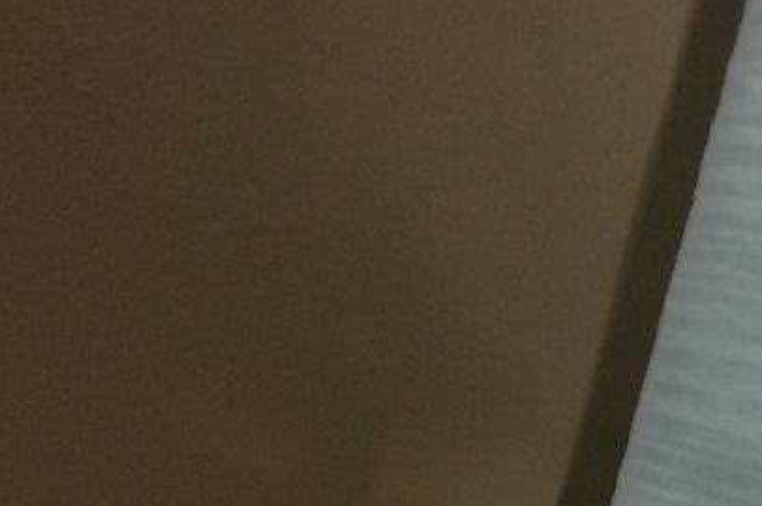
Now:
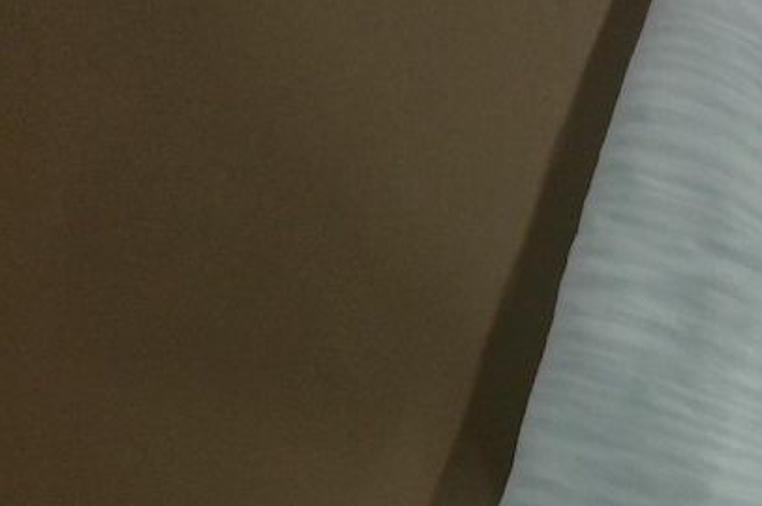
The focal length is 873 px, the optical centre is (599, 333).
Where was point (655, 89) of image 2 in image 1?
out of view
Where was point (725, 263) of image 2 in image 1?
out of view
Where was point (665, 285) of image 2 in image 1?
out of view
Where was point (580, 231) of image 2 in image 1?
[734, 88]
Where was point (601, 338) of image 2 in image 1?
out of view
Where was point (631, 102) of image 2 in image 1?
out of view
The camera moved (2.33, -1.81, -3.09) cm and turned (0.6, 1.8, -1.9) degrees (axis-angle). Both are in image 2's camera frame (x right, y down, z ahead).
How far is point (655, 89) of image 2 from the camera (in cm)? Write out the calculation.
Same point in image 1: out of view, so can't triangulate
Depth ≈ 18.1 cm
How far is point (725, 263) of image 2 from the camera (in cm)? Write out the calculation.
Same point in image 1: out of view, so can't triangulate
Depth ≈ 18.6 cm
